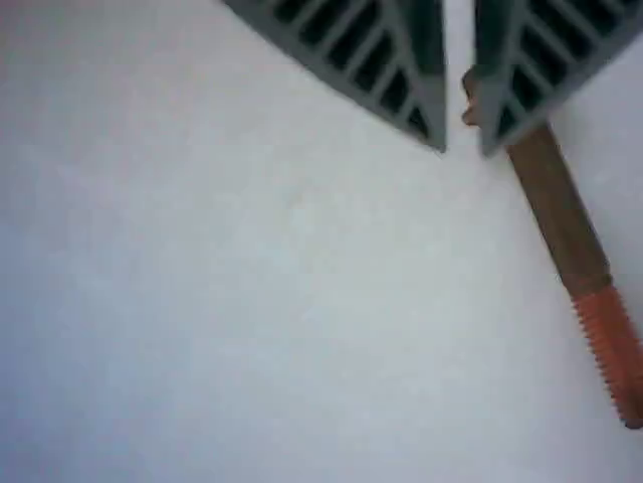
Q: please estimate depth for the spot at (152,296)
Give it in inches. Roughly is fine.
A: 8 in
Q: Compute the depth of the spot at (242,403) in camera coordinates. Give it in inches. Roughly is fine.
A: 9 in
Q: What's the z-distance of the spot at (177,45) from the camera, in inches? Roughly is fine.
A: 9 in
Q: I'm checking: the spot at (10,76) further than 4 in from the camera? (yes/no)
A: yes
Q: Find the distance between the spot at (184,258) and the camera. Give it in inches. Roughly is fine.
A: 9 in
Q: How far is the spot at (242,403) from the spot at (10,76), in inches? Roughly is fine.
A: 7 in
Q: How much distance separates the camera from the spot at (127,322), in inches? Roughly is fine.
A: 8 in
